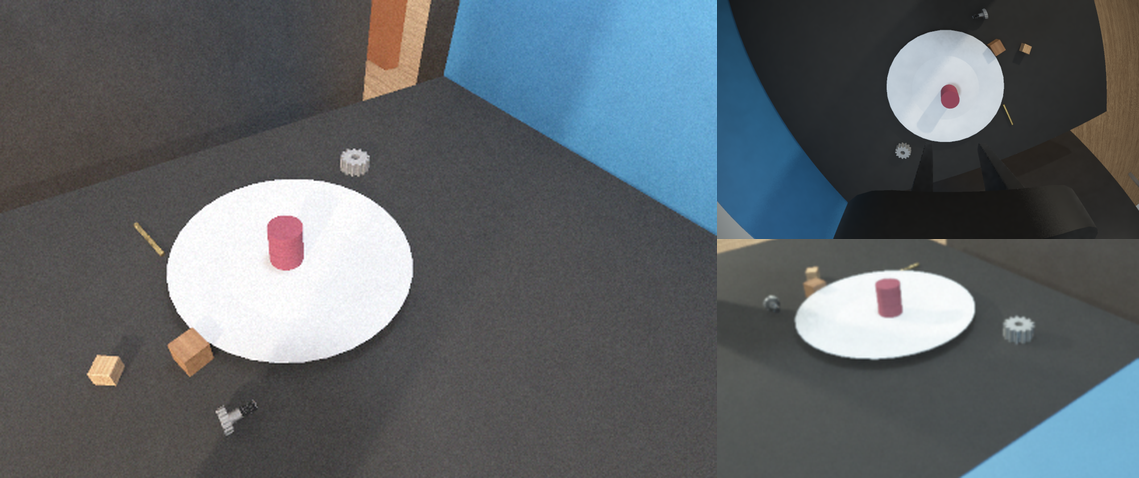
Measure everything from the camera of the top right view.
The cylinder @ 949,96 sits 39 cm from the camera.
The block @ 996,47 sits 36 cm from the camera.
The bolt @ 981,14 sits 34 cm from the camera.
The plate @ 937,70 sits 42 cm from the camera.
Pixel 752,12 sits 34 cm from the camera.
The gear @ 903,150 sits 50 cm from the camera.
